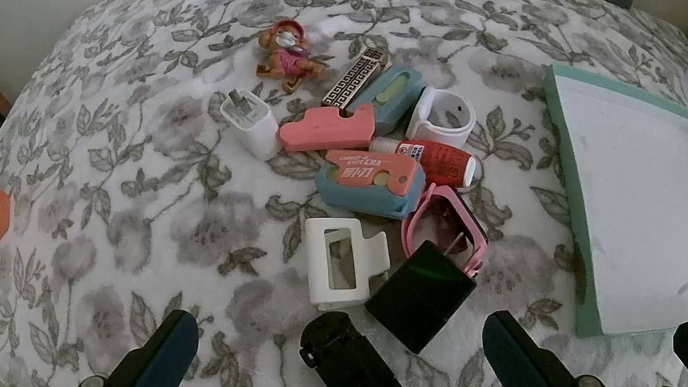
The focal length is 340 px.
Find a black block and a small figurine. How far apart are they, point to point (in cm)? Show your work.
Black block: at (420, 303), depth ~ 17.8 cm
Small figurine: at (288, 55), depth ~ 27.0 cm
Offset across the image ~ 20.8 cm
Depth offset = 27.0 - 17.8 = 9.2 cm
Distance = sqrt(offset across the image**2 + depth offset**2) = sqrt(20.8**2 + 9.2**2) = 22.7 cm
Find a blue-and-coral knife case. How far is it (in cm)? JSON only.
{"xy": [367, 183], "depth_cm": 21.2}
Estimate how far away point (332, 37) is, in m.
0.30
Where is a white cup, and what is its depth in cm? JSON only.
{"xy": [441, 117], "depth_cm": 25.5}
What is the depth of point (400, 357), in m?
0.19
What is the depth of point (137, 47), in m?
0.35
